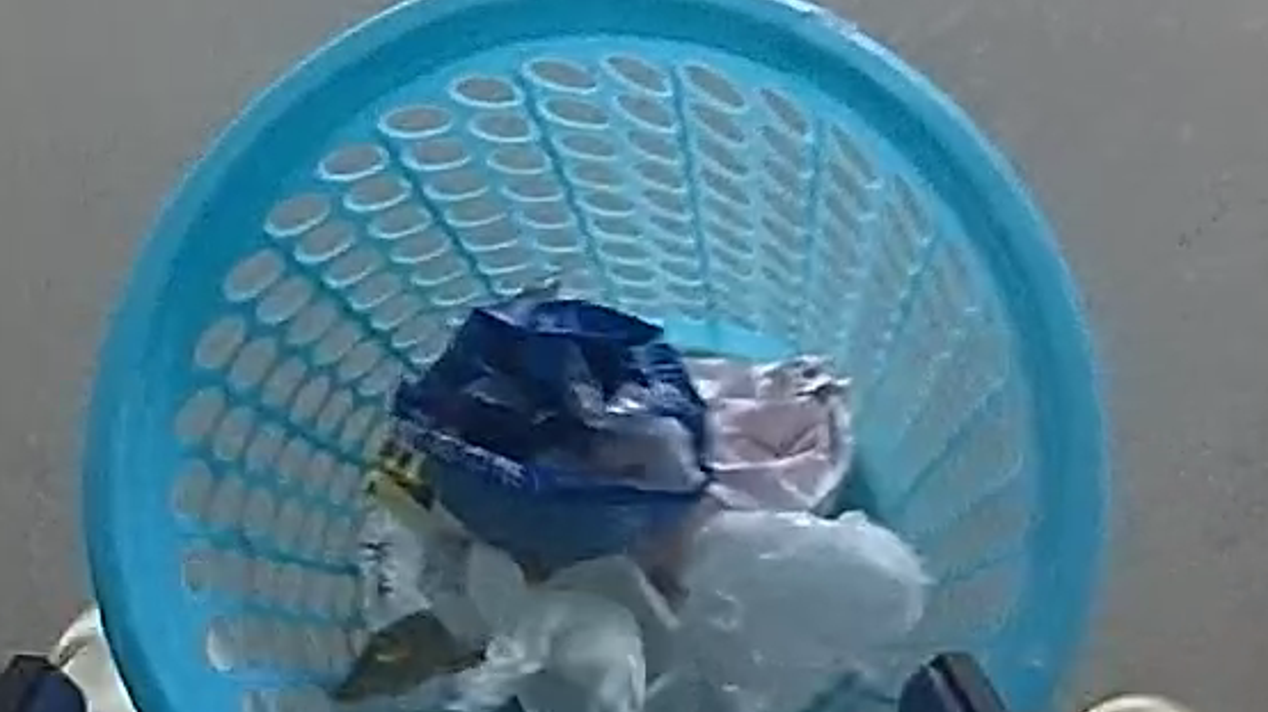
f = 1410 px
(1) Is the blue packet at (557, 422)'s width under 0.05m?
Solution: no
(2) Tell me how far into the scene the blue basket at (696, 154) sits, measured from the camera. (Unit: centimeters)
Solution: 43.2cm
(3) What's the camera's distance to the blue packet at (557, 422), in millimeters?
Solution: 467mm
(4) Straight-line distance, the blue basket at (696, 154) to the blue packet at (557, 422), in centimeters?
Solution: 10.1cm
